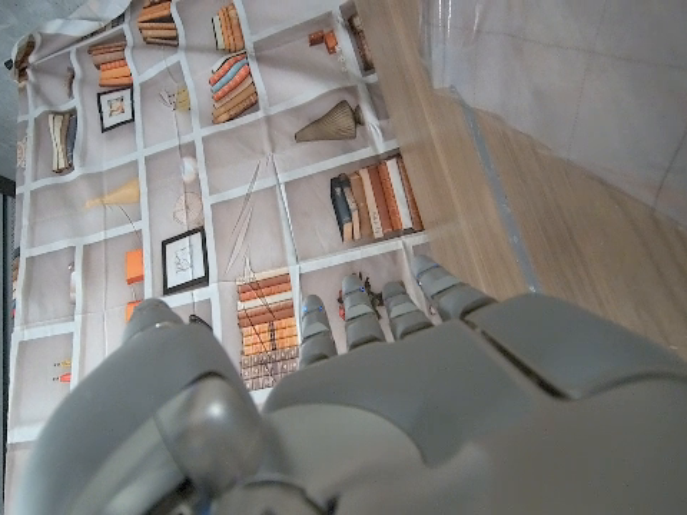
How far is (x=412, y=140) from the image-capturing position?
0.493 metres

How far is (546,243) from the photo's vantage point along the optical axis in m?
0.238

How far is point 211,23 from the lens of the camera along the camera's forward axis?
28.83 inches

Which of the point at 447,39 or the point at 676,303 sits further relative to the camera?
the point at 447,39

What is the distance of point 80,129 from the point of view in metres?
0.708

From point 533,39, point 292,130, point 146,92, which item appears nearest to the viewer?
point 533,39

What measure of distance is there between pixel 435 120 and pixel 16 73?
3.693ft

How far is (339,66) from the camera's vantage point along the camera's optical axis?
0.665 m

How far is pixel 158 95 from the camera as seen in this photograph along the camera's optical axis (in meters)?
0.705

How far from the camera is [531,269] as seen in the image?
264 millimetres

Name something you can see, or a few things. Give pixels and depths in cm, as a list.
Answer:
- cling (630, 99): 15.1 cm

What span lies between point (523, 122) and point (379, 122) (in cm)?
43.0

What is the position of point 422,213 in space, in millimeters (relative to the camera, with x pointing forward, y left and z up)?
(541, -126, 65)

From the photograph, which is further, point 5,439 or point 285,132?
point 5,439

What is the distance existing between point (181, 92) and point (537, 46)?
738 millimetres

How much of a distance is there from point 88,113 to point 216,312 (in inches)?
23.37

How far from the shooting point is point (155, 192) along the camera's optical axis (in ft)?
2.094

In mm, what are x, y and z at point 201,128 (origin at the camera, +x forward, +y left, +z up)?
(667, 312, 259)
